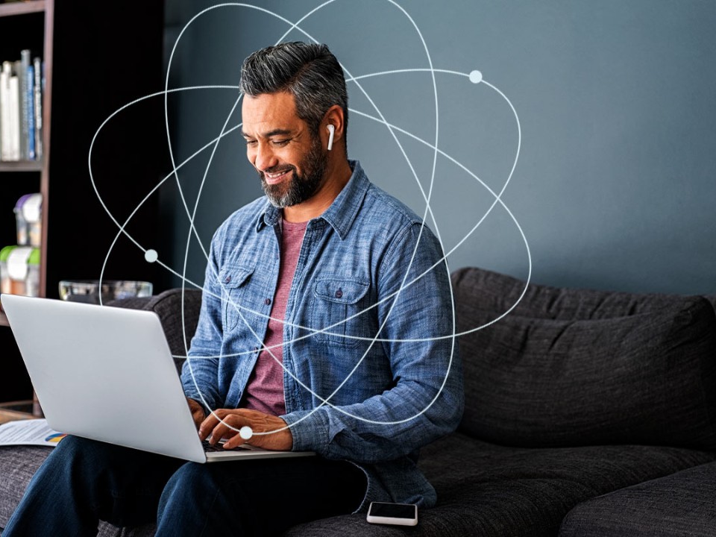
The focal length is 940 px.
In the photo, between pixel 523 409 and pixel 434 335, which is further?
pixel 523 409

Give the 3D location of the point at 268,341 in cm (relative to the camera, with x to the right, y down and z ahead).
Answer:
(-18, 15, 189)

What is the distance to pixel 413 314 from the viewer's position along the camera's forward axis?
172cm

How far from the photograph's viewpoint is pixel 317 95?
6.06ft

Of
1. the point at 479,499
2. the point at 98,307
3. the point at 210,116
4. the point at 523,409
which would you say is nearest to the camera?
the point at 98,307

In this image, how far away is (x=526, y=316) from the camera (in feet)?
8.51

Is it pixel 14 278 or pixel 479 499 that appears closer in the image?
pixel 479 499

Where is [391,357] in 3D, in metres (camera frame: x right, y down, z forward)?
(0.06, 0.17, 1.75)

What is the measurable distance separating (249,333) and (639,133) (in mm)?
1404

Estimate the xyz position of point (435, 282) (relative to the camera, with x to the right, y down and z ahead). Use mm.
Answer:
(144, 26, 1742)

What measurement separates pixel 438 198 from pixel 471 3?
24.7 inches

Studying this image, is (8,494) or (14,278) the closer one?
(8,494)

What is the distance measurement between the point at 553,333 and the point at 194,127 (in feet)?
5.77

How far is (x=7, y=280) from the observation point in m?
3.42

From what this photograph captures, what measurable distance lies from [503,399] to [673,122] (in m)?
0.94

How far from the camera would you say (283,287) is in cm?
190

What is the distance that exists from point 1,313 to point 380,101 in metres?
1.53

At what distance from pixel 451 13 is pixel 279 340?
1.58 m

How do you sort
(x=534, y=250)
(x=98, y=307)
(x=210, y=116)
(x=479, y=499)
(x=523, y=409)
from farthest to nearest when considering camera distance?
(x=210, y=116)
(x=534, y=250)
(x=523, y=409)
(x=479, y=499)
(x=98, y=307)

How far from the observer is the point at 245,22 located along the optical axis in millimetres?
3452

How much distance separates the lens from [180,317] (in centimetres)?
253

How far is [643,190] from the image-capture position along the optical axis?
107 inches

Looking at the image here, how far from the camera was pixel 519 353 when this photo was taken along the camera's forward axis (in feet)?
8.05
